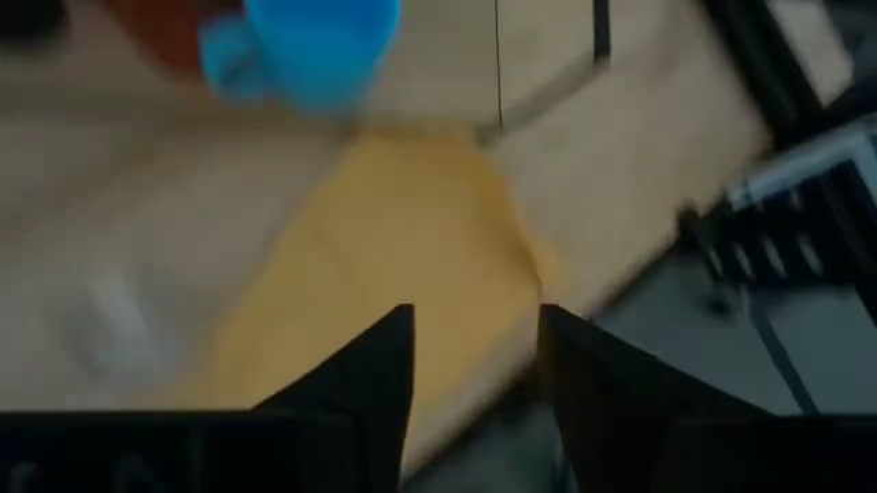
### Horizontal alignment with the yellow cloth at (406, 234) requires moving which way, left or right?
left

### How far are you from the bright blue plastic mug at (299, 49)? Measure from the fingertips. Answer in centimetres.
20.5

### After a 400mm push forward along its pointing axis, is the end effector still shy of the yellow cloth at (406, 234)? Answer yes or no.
No.

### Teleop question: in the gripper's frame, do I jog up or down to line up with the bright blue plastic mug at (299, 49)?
up

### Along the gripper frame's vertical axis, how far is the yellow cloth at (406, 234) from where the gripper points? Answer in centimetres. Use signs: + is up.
-6.0

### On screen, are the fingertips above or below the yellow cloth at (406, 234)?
Below.

